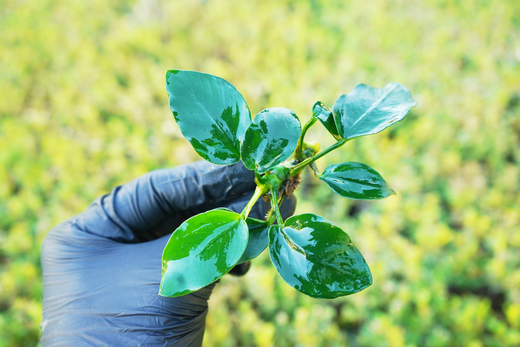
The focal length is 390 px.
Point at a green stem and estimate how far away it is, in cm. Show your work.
Location: (316, 157)
Edges: (290, 172), (347, 139)
Size in the image = √((347 − 290)² + (172 − 139)²) = 66 px
True size ≈ 2.3 cm
Depth = focal length × true size ÷ size in the image = 390 × 2.3 ÷ 66 = 13.6 cm
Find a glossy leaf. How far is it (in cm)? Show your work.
Location: (318, 257)
Edges: (270, 229), (367, 286)
Size in the image = √((367 − 270)² + (286 − 229)²) = 113 px
True size ≈ 3.7 cm
Depth = focal length × true size ÷ size in the image = 390 × 3.7 ÷ 113 = 12.8 cm
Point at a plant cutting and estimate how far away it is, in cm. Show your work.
Location: (276, 182)
Edges: (182, 294), (359, 84)
Size in the image = √((359 − 182)² + (294 − 84)²) = 275 px
True size ≈ 9.4 cm
Depth = focal length × true size ÷ size in the image = 390 × 9.4 ÷ 275 = 13.3 cm
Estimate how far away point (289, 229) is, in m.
0.135
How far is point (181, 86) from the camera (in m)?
0.136
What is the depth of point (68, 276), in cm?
19.8
